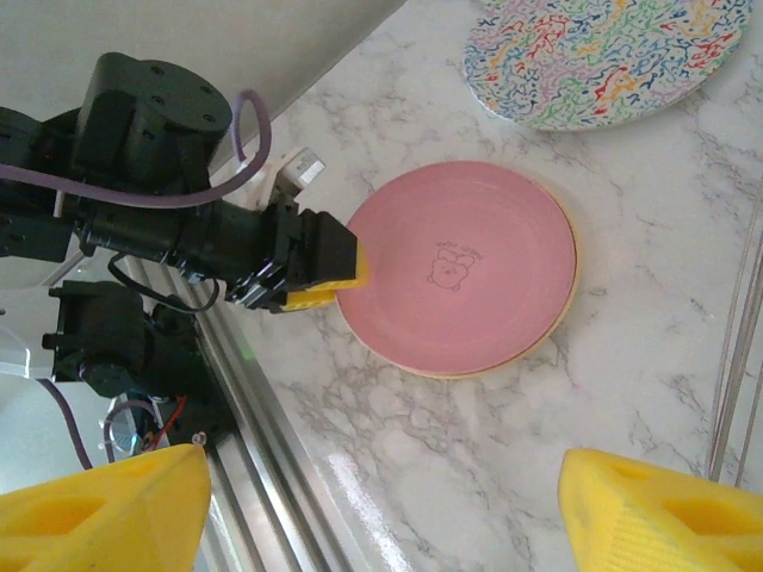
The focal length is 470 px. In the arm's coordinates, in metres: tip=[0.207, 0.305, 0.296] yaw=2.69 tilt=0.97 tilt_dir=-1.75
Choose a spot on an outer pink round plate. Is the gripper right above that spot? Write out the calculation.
Outer pink round plate: pixel (467, 243)
Spot straight below the gripper: (536, 520)
Gap right in the picture ≈ -0.025 m
Gap up in the picture ≈ 0.219 m
Picture right, in the arm's axes = (cos(yaw), sin(yaw)) = (cos(2.69), sin(2.69)) = (-0.900, 0.436)
Picture up, in the arm's axes = (-sin(yaw), cos(yaw)) = (-0.436, -0.900)
Move = gap right × picture right + gap up × picture up = -0.025 × (-0.900, 0.436) + 0.219 × (-0.436, -0.900) = (-0.073, -0.208) m
Target = tip + move = (0.207, 0.305) + (-0.073, -0.208) = (0.134, 0.097) m
Length of the move = √((-0.073)² + (-0.208)²) = 0.220 m
Lined up (within 0.02 m)? 0.220 ≥ 0.02, so no
